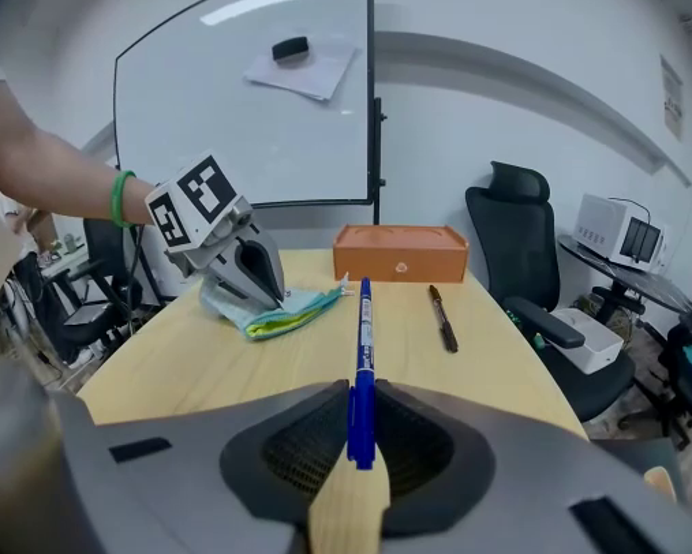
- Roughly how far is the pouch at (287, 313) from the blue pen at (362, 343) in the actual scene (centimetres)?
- About 15.7 cm apart.
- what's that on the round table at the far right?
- It's a white microwave.
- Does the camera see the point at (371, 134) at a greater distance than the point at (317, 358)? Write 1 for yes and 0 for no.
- 1
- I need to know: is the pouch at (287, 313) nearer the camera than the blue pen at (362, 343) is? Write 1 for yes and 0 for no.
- 0
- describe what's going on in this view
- A gripper holds a marker over a wooden table while a second gripper, with a person's arm behind it, reaches for a soft teal item in front of a whiteboard.
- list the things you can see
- Two pens, an orange box, a teal and yellow-green pouch-like item, a table, a whiteboard, office chairs, a microwave, and another gripper with a person's arm behind it.
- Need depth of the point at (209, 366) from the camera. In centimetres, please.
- That's 21.7 cm.
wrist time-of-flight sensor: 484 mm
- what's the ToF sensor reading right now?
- 484 mm
